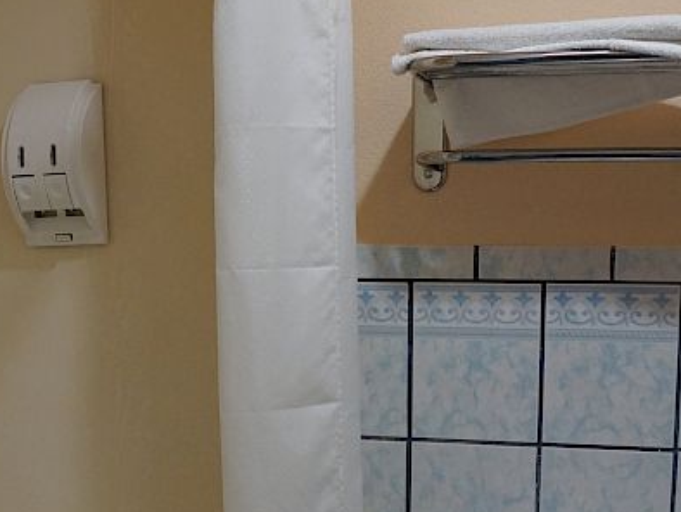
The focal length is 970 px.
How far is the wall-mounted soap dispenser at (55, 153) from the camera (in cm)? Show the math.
Edges: (50, 82), (57, 247)
Actual size ≈ 22.1 cm
Apparent size = sqrt((57 - 50)^2 + (247 - 82)^2) = 165 px
Depth = focal length * actual size / apparent size = 970 * 22.1 / 165 = 129.9 cm
